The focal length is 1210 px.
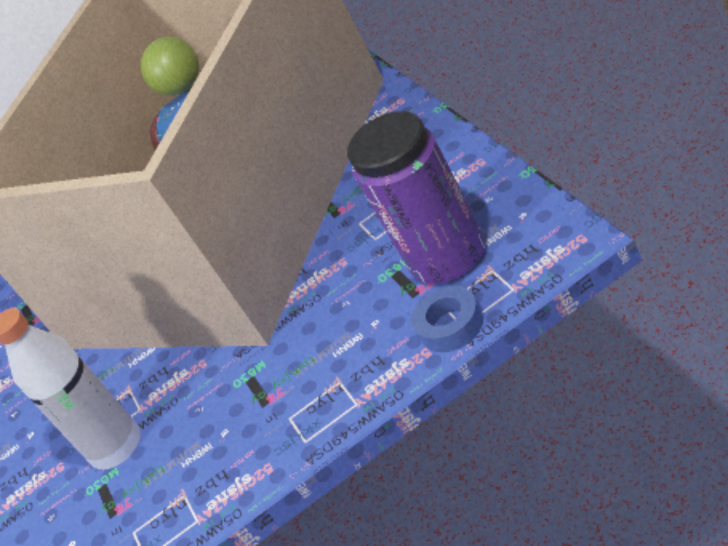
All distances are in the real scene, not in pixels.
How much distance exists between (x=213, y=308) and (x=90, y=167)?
10.95 inches

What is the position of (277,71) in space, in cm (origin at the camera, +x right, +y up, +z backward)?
(-8.4, 19.7, -117.5)

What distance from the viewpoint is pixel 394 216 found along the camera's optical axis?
1.040 m

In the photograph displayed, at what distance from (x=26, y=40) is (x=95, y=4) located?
32.7 cm

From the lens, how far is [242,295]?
1.106m

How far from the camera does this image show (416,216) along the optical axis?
3.398ft

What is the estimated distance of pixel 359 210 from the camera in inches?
48.05

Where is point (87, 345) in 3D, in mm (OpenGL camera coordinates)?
(-287, -75, -1246)

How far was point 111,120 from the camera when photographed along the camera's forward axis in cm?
132.7

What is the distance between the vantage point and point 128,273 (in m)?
1.117

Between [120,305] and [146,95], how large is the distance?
0.322 m

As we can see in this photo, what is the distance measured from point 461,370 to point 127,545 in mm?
322

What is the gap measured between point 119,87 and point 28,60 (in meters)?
0.335

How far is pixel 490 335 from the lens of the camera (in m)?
1.032

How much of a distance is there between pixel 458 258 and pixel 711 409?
903 millimetres

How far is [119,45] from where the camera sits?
1.344m

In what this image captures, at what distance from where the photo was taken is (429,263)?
1.074 meters

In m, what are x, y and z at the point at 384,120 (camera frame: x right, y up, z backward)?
(0.018, 0.130, -1.040)
